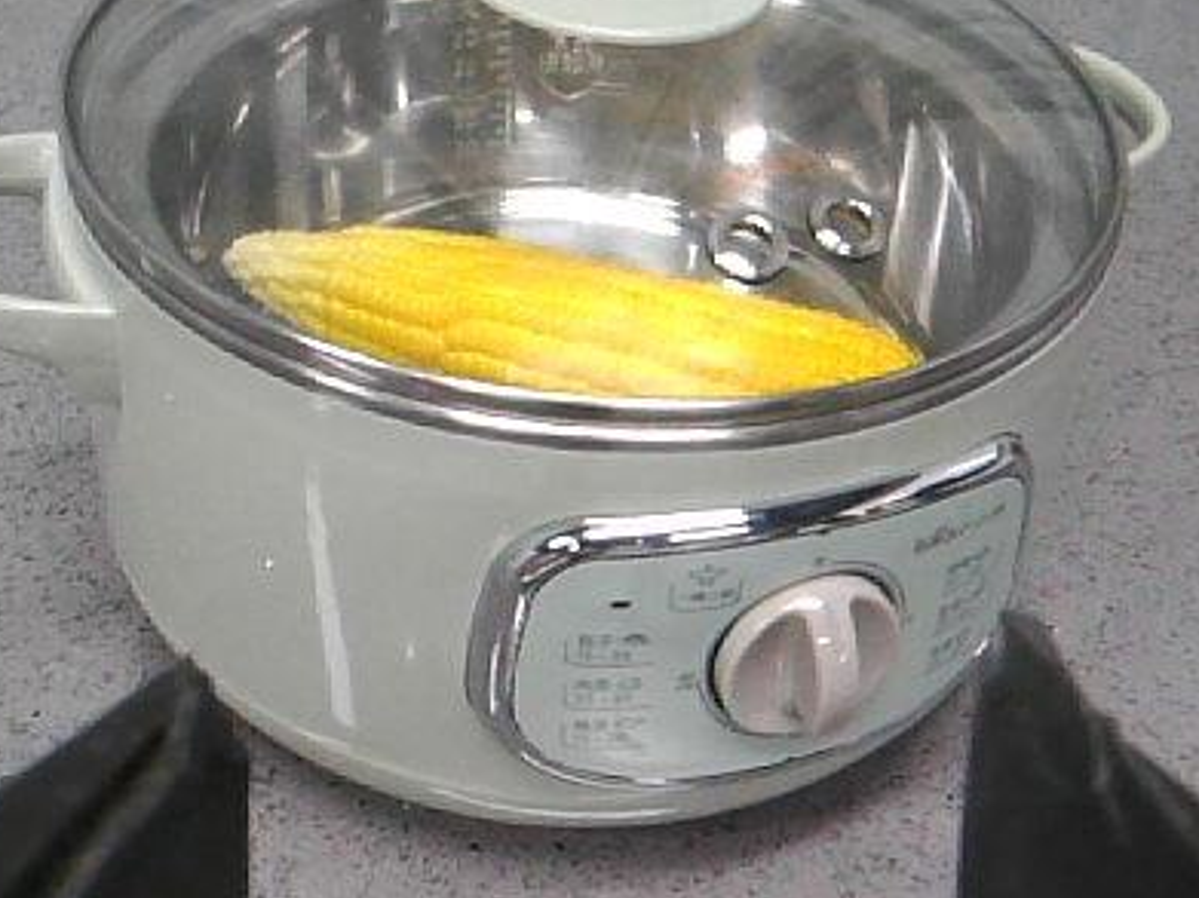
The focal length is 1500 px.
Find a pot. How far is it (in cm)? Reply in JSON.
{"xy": [513, 605], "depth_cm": 28.0}
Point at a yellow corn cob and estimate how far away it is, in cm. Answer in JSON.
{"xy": [479, 308], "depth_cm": 32.9}
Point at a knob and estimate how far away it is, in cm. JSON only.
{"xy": [808, 654], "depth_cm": 29.2}
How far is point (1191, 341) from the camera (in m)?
0.531
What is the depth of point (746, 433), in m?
0.268
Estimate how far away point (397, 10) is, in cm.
40.4
